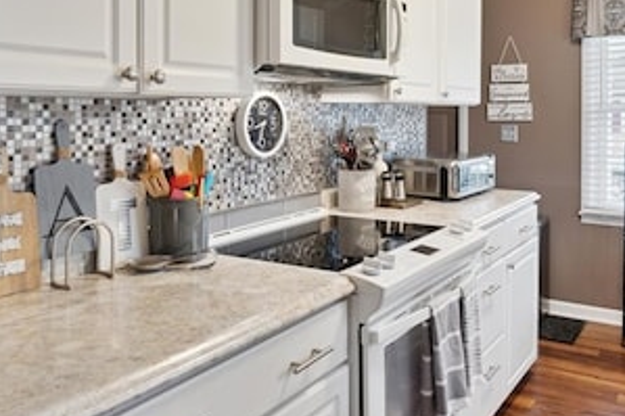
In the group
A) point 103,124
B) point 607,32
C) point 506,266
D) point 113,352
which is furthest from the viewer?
point 607,32

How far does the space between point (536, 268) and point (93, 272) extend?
2.16 metres

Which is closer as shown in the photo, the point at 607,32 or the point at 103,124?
the point at 103,124

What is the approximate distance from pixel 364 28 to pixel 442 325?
1000 millimetres

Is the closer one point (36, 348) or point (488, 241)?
point (36, 348)

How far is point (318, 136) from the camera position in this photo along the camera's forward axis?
256 centimetres

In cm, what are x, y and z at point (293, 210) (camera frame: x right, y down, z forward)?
(-6, 0, 240)

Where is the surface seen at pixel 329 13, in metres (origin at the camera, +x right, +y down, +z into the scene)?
(0.05, -0.61, 1.81)

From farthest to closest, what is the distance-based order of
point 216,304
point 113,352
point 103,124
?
point 103,124, point 216,304, point 113,352

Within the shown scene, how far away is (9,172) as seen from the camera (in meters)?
1.49

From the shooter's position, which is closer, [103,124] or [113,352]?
[113,352]

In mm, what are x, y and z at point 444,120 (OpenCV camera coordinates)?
(896, -596, 3929)

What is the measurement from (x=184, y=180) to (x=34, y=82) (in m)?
0.61

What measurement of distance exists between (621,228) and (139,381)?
3.37m

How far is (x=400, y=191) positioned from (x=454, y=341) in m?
1.01

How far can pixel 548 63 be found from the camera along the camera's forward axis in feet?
12.0

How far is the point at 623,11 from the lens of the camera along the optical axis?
129 inches

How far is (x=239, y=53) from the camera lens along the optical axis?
1.60 m

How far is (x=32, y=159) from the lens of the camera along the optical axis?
1.53 meters

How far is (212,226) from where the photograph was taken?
6.68ft

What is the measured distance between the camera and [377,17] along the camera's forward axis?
204cm

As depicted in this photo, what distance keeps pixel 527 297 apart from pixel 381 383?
1.56 meters

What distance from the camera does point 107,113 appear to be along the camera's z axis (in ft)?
5.51
